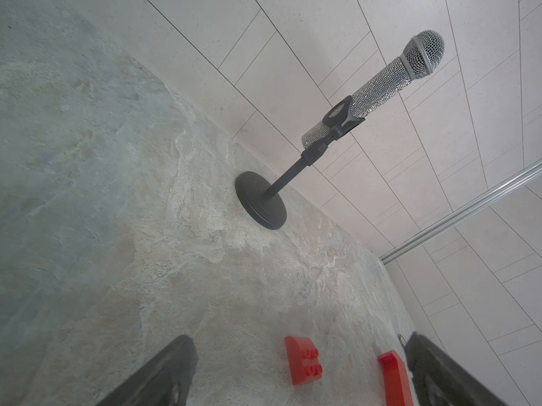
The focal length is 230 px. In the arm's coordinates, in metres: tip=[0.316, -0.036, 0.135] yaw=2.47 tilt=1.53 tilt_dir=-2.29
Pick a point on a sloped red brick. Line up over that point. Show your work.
Sloped red brick: pixel (302, 360)
Where the gripper would land: below the image
Error right in the image ~ 0.116 m
Error up in the image ~ 0.079 m
Image right, in the arm's axes = (cos(yaw), sin(yaw)) = (cos(2.47), sin(2.47)) = (-0.783, 0.622)
Image up, in the arm's axes = (-sin(yaw), cos(yaw)) = (-0.622, -0.783)
Move = error right * image right + error up * image up = 0.116 * (-0.783, 0.622) + 0.079 * (-0.622, -0.783) = (-0.140, 0.010) m
New position = tip + move = (0.316, -0.036) + (-0.140, 0.010) = (0.176, -0.026) m
Distance to move = sqrt((-0.140)**2 + 0.010**2) = 0.140 m
Lined up before the move (within 0.02 m)? 0.140 >= 0.02, so no
